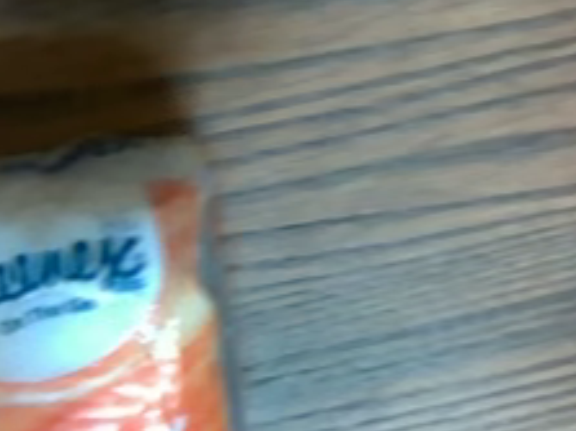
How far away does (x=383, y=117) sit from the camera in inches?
5.67

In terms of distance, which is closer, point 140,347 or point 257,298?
point 140,347

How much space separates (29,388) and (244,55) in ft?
0.200

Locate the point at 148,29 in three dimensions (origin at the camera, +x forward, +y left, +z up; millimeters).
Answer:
(134, 22, 30)

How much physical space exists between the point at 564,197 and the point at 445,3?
0.143ft

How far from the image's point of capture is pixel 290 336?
159 millimetres

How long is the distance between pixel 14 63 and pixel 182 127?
0.028m

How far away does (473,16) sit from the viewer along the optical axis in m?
0.139

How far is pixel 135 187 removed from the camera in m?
0.119

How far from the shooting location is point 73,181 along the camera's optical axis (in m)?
0.119

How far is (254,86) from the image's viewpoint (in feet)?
0.458

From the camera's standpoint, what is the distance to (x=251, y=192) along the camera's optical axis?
0.482 feet

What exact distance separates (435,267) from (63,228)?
0.234 feet

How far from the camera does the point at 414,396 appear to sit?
0.167 meters

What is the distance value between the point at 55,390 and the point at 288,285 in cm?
4.9

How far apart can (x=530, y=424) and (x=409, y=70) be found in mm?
81

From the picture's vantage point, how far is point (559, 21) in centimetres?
14.1

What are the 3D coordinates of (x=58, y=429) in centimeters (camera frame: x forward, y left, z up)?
(12.2, 3.3, -3.1)

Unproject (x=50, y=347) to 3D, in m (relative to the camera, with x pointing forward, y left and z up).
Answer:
(0.118, 0.033, -0.018)

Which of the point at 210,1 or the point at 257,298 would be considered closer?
the point at 210,1

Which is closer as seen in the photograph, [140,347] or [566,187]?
[140,347]
